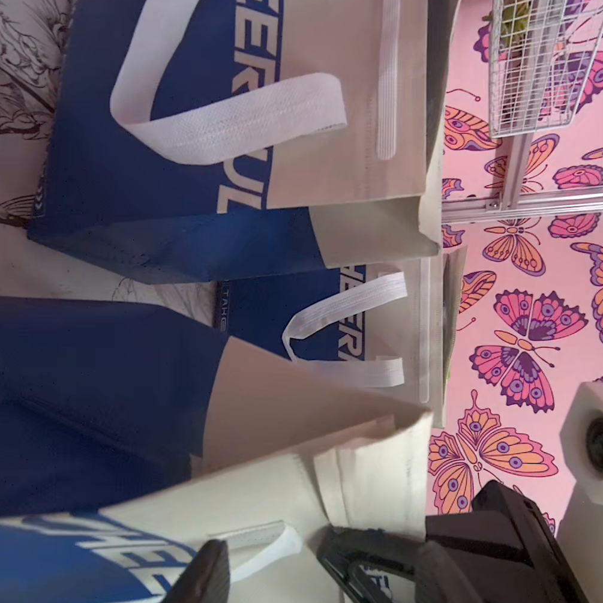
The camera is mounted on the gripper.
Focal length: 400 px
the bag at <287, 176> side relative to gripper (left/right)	Left.
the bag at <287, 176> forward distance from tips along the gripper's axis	0.174 m.
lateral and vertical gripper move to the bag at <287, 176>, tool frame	0.021 m to the left / 0.061 m up.
